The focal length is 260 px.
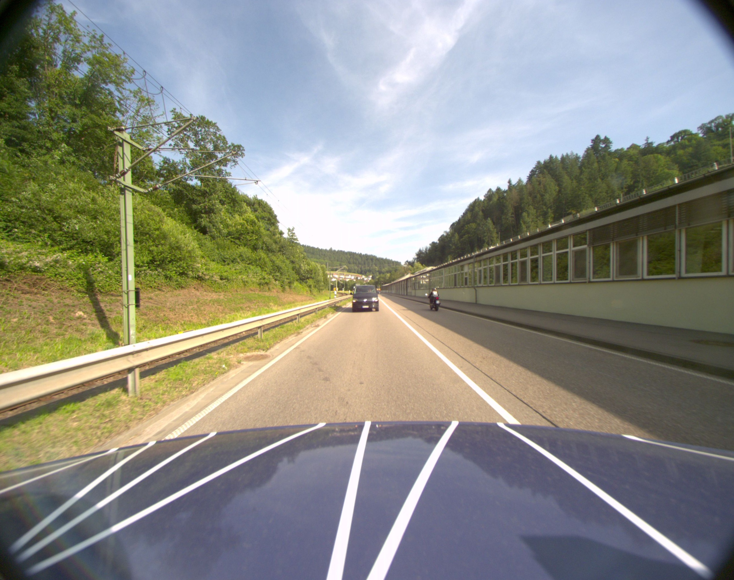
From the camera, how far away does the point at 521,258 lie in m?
15.3

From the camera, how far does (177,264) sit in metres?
19.4

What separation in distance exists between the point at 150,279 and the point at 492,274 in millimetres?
23916

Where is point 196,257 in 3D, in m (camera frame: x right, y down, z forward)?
(-13.61, -2.83, 20.40)

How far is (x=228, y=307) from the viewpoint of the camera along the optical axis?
21.1 meters

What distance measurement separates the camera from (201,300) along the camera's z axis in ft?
63.8

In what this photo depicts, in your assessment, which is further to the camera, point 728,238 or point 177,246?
point 177,246

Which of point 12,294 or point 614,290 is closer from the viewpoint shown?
point 614,290

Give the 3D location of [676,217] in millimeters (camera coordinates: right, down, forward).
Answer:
(8887, -2171, 7436)

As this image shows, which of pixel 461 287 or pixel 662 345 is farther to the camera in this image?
pixel 461 287

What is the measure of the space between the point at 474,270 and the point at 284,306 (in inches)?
851

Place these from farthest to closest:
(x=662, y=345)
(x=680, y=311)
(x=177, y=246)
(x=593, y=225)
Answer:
(x=177, y=246) → (x=593, y=225) → (x=680, y=311) → (x=662, y=345)

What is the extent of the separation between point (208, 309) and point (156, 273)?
400 centimetres

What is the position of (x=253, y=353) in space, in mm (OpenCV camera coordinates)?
(-3003, 1585, 6723)

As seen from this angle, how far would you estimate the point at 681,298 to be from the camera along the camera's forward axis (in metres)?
7.42

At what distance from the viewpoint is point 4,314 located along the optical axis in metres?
9.46

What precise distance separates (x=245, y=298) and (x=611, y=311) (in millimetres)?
26642

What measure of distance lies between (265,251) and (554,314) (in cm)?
4270

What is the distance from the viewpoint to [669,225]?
7.57m

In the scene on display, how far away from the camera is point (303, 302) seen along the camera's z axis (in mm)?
40830

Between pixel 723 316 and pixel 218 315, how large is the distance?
77.1ft

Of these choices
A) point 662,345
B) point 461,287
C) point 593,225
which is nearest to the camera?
point 662,345

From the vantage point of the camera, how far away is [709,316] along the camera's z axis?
22.3ft
